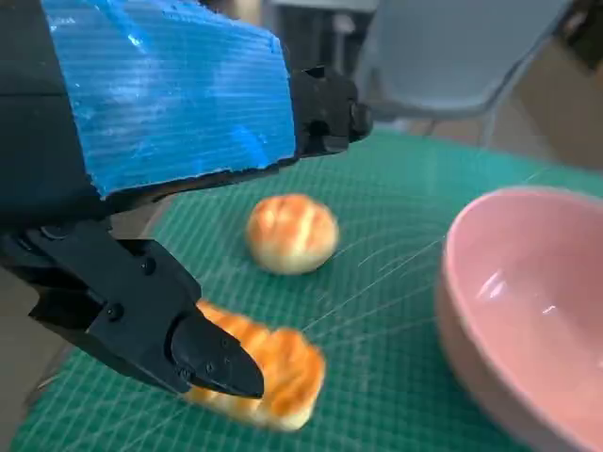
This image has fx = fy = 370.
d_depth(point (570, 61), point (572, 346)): 81.3 inches
